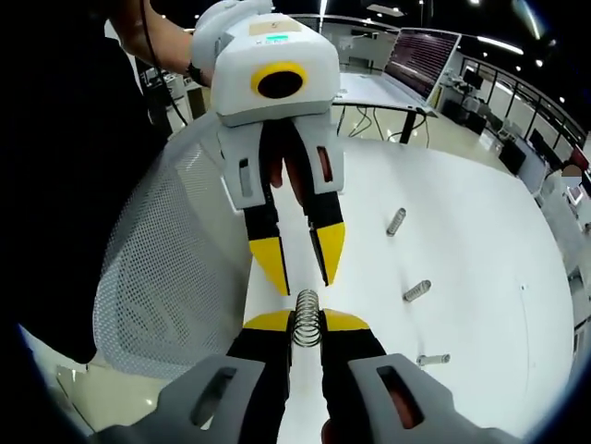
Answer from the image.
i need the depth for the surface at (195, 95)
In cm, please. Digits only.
161.4
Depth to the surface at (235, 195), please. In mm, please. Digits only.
124
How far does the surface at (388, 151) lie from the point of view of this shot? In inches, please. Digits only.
18.6
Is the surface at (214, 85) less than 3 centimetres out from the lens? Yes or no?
no
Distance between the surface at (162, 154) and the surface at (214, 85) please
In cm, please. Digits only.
19.2
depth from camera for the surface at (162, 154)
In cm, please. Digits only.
20.2
